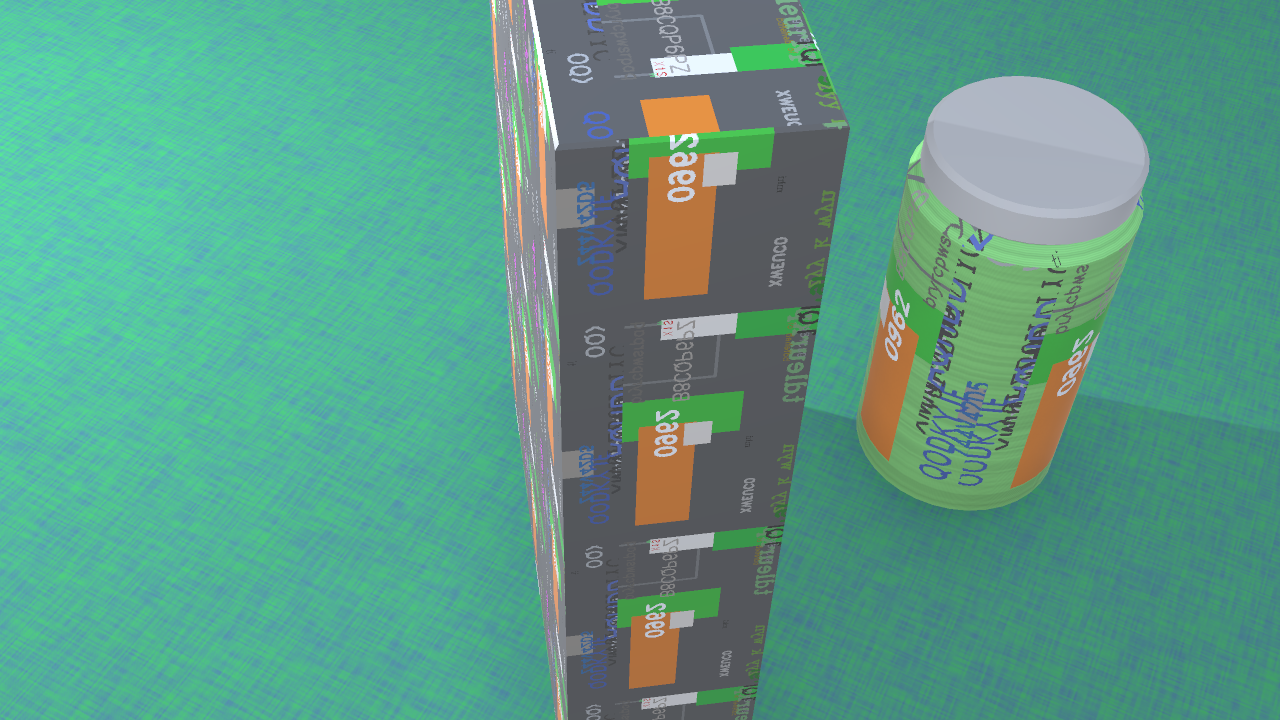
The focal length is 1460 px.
Of the jar located at (997, 287) and the point at (567, 58), which has the smaller depth? The point at (567, 58)
Compared with the point at (646, 95), is the point at (135, 604) farther from the camera? Return a boolean. True
The point at (567, 58) is how far from the jar located at (997, 287)? Roughly 23 cm
Taking depth into account, what's the distance between the point at (123, 426) and the point at (646, 95)? Roughly 38 cm
